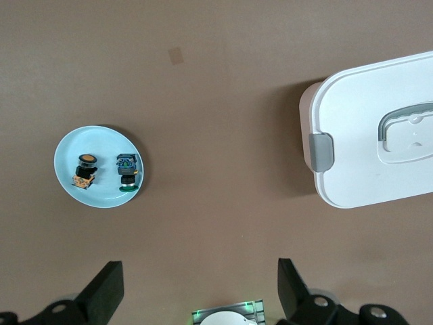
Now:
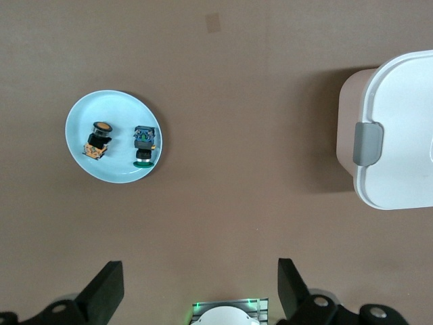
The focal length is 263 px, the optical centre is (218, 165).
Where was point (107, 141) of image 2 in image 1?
[94, 171]
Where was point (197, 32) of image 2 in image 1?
[162, 65]
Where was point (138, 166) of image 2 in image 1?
[124, 190]
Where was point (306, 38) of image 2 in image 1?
[262, 59]
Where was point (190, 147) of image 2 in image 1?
[170, 168]
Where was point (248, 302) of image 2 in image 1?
[245, 305]
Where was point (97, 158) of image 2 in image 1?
[86, 187]
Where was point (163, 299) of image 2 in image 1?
[163, 311]
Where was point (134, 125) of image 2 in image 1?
[116, 154]
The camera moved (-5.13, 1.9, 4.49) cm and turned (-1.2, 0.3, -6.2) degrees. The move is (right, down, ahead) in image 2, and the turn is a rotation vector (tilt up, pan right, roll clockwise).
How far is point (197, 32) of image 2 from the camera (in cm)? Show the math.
Match in image 1: (162, 65)
Lens distortion: small
With the camera's turn undone = (162, 65) rotated by (1.2, -0.3, 6.2) degrees = (172, 53)
Parallax in x = 172 - 197 = -25 px
Pixels from centre = 172 - 218 = -46 px
Depth = (focal length * move right - pixels from centre * move ahead) / parallax = (263 * (-5.13) - (-46) * 4.49) / (-25) = (-1349.19 - (-206.54)) / (-25) = -1142.65 / (-25) = 45.7 cm
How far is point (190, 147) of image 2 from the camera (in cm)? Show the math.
Match in image 1: (170, 168)
Lens distortion: small
With the camera's turn undone = (170, 168) rotated by (1.2, -0.3, 6.2) degrees = (169, 157)
Parallax in x = 169 - 190 = -21 px
Pixels from centre = 169 - 218 = -49 px
Depth = (focal length * move right - pixels from centre * move ahead) / parallax = (263 * (-5.13) - (-49) * 4.49) / (-21) = (-1349.19 - (-220.01)) / (-21) = -1129.18 / (-21) = 53.8 cm
